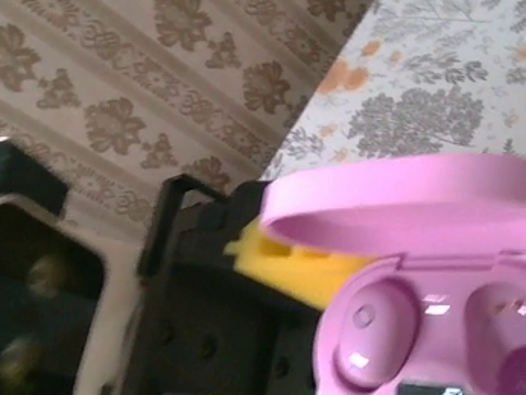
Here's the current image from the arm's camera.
<question>hey, quick one: which side does the lid need to scoot toward to be centred horizontally in the picture?</question>
<answer>left</answer>
<question>Should the case @ (x=455, y=341) be moved right or left so that it lands in the horizontal middle of the photo?</question>
<answer>left</answer>
<question>As the frame is displayed, does the lid sit down or up from the case @ (x=455, y=341)?</question>
<answer>up</answer>
<question>In the picture, does the path from the lid to the pink earbud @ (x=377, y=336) go down or up?</question>
<answer>down</answer>
<question>I need to know whether the pink earbud is narrow enough for fingers that open to 37 millimetres. Is it?</question>
<answer>yes</answer>
